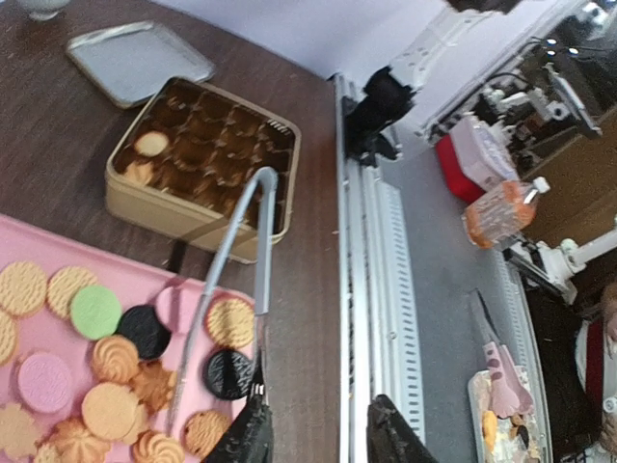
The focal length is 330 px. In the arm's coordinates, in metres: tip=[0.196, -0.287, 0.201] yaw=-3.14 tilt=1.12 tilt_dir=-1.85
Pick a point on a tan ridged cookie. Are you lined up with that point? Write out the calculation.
Tan ridged cookie: at (69, 280)
Going straight down, the gripper lands at: (205, 421)
Error right in the picture ≈ -0.137 m
Error up in the picture ≈ 0.084 m
Picture right, in the arm's axes = (cos(yaw), sin(yaw)) = (cos(-3.14), sin(-3.14)) = (-1.000, -0.002)
Picture up, in the arm's axes = (-sin(yaw), cos(yaw)) = (0.002, -1.000)
Move = error right × picture right + error up × picture up = -0.137 × (-1.000, -0.002) + 0.084 × (0.002, -1.000) = (0.137, -0.084) m
Goal = tip + move = (0.196, -0.287) + (0.137, -0.084) = (0.333, -0.371) m
Length of the move = √(0.137² + (-0.084)²) = 0.161 m
Lined up (within 0.02 m)? 0.161 ≥ 0.02, so no
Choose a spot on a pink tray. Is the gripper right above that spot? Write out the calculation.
Pink tray: at (136, 284)
Going straight down, the gripper lands at: (205, 421)
Error right in the picture ≈ -0.080 m
Error up in the picture ≈ 0.104 m
Picture right, in the arm's axes = (cos(yaw), sin(yaw)) = (cos(-3.14), sin(-3.14)) = (-1.000, -0.002)
Picture up, in the arm's axes = (-sin(yaw), cos(yaw)) = (0.002, -1.000)
Move = error right × picture right + error up × picture up = -0.080 × (-1.000, -0.002) + 0.104 × (0.002, -1.000) = (0.080, -0.104) m
Goal = tip + move = (0.196, -0.287) + (0.080, -0.104) = (0.276, -0.391) m
Length of the move = √(0.080² + (-0.104)²) = 0.131 m
Lined up (within 0.02 m)? 0.131 ≥ 0.02, so no
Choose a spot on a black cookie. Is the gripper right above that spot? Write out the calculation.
Black cookie: at (140, 325)
Going straight down, the gripper lands at: (205, 421)
Error right in the picture ≈ -0.067 m
Error up in the picture ≈ 0.066 m
Picture right, in the arm's axes = (cos(yaw), sin(yaw)) = (cos(-3.14), sin(-3.14)) = (-1.000, -0.002)
Picture up, in the arm's axes = (-sin(yaw), cos(yaw)) = (0.002, -1.000)
Move = error right × picture right + error up × picture up = -0.067 × (-1.000, -0.002) + 0.066 × (0.002, -1.000) = (0.067, -0.066) m
Goal = tip + move = (0.196, -0.287) + (0.067, -0.066) = (0.263, -0.353) m
Length of the move = √(0.067² + (-0.066)²) = 0.094 m
Lined up (within 0.02 m)? 0.094 ≥ 0.02, so no
